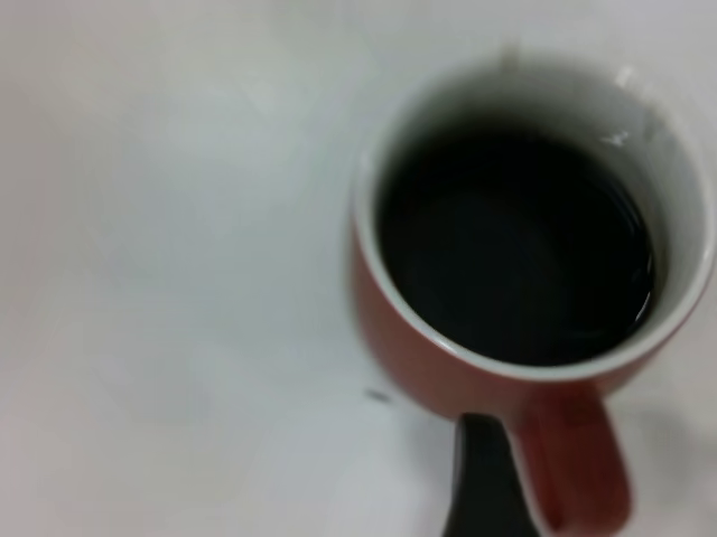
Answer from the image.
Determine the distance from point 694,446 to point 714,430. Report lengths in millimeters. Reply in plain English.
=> Roughly 10 mm.
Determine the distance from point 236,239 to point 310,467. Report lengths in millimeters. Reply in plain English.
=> Roughly 94 mm.
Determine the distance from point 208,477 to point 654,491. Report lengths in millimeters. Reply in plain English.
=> Roughly 163 mm.
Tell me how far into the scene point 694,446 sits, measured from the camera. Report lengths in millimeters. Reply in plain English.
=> 250 mm or so.
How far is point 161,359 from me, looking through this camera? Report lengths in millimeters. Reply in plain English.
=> Depth: 267 mm.
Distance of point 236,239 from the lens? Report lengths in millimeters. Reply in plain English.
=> Somewhere near 276 mm.
